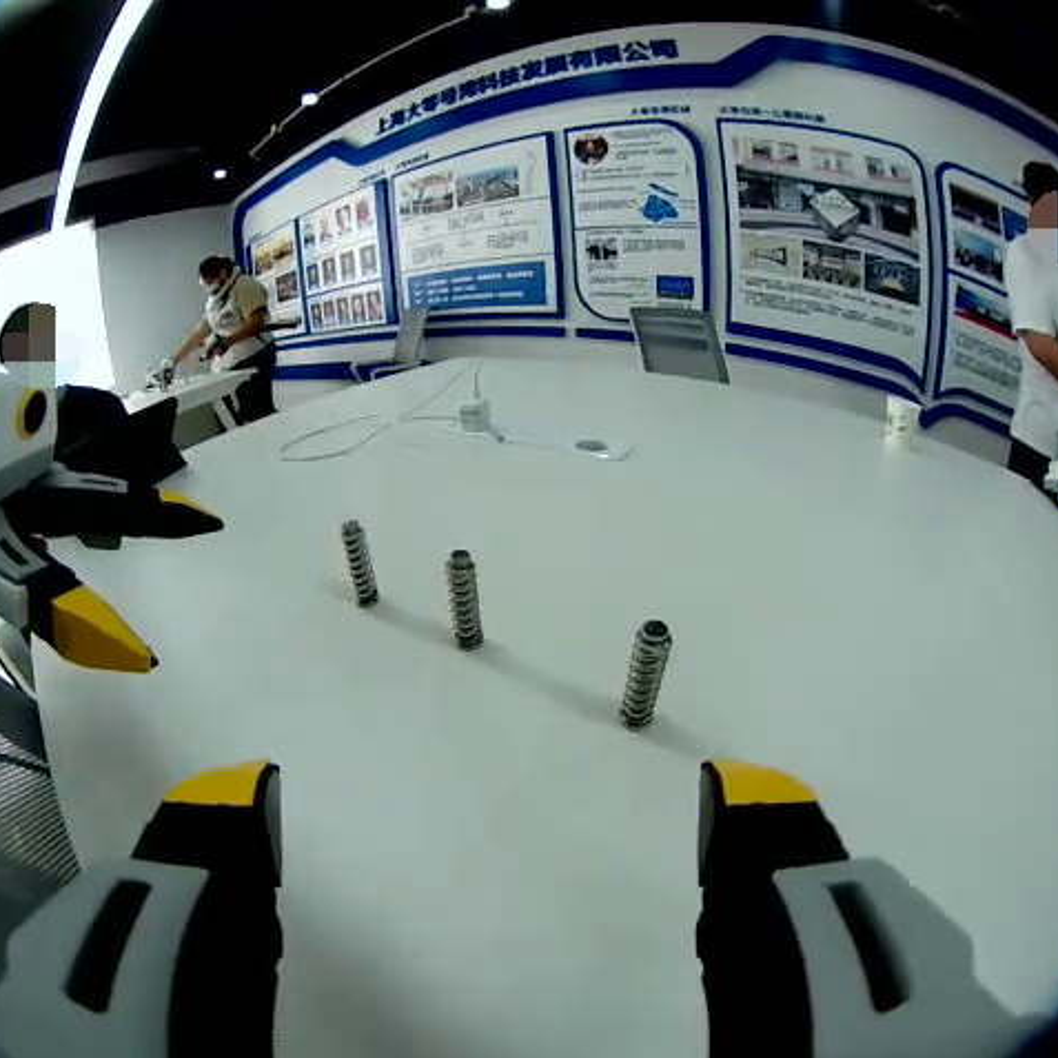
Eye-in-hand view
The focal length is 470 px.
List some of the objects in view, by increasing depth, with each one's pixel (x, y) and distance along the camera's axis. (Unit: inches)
1. metal spring: [650, 648]; 7.0 in
2. metal spring: [462, 575]; 9.4 in
3. metal spring: [362, 575]; 11.5 in
4. white power adapter: [475, 415]; 23.4 in
5. gray mesh chair: [684, 342]; 54.6 in
6. blue white poster: [637, 225]; 67.5 in
7. blue white poster: [475, 229]; 86.6 in
8. gray mesh chair: [407, 353]; 104.5 in
9. blue white poster: [347, 285]; 116.7 in
10. blue white poster: [273, 258]; 129.9 in

